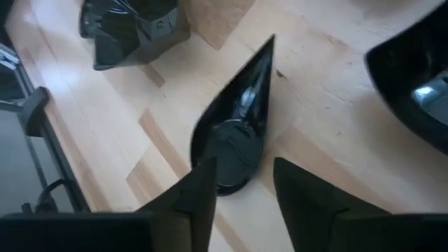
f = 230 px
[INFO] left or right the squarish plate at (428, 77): Right
